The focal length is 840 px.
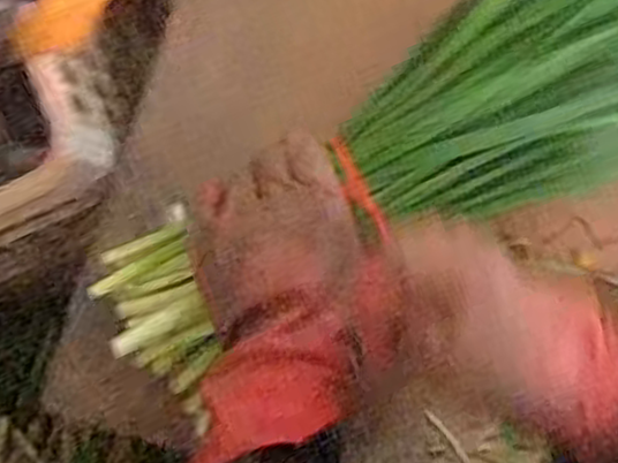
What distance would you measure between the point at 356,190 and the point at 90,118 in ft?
0.617

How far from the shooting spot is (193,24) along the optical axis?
55.5 cm

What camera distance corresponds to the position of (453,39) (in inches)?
17.04

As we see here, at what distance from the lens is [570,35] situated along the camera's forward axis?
16.22 inches

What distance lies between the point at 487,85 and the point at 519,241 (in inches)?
4.65

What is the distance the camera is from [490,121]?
1.401 ft

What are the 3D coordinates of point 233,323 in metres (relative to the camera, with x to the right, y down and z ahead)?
(-0.033, 0.042, 0.425)

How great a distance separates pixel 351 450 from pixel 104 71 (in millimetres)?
298

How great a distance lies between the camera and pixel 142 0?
67.1 centimetres

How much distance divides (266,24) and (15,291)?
0.338 m

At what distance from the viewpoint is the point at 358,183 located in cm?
43.7

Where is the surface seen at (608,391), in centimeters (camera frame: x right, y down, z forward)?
(11.4, 6.0, 31.5)

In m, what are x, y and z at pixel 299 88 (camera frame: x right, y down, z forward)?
(-0.004, -0.092, 0.534)

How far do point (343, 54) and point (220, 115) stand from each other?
85mm

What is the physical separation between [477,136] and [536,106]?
0.112 feet

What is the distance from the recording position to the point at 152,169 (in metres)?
0.535

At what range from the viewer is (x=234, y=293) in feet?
1.396

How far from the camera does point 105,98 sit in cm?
56.7
